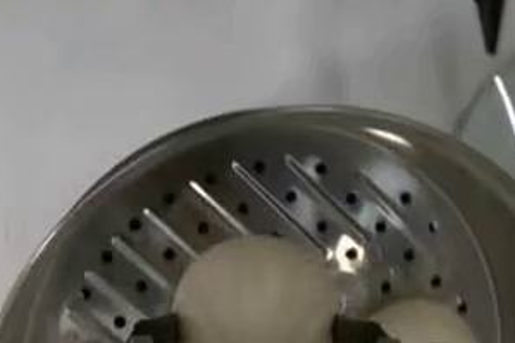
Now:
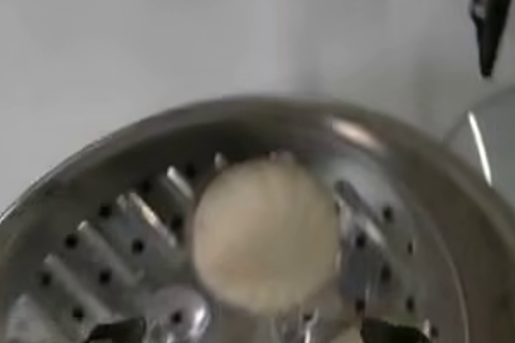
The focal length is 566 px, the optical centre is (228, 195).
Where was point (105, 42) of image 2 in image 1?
[123, 54]
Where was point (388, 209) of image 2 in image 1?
[405, 193]
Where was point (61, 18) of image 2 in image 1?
[78, 36]
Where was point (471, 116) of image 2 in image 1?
[497, 78]
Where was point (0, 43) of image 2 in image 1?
[25, 68]
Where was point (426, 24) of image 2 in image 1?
out of view
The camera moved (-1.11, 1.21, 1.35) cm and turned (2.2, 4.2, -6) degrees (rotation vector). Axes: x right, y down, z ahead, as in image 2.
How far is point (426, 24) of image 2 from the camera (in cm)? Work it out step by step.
Same point in image 1: out of view, so can't triangulate
Depth by eye ≈ 47.3 cm
